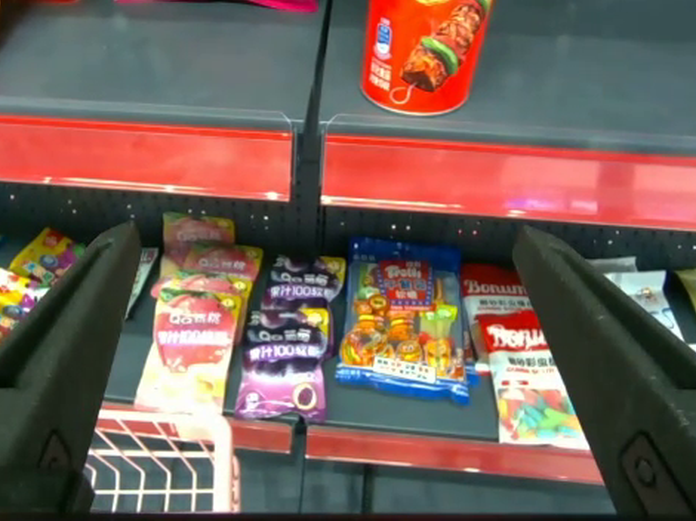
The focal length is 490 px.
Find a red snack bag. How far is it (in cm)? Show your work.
Position in the image: (536, 410)
Edges: (519, 312), (543, 444)
Size in pixels = √((543 - 519)² + (444 - 312)²) = 134 px
Real size ≈ 16.2 cm
Distance from the camera = focal length × real size / size in pixels = 490 × 16.2 / 134 = 59.2 cm
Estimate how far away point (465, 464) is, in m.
0.581
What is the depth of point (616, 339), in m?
0.091
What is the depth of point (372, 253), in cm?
70.7
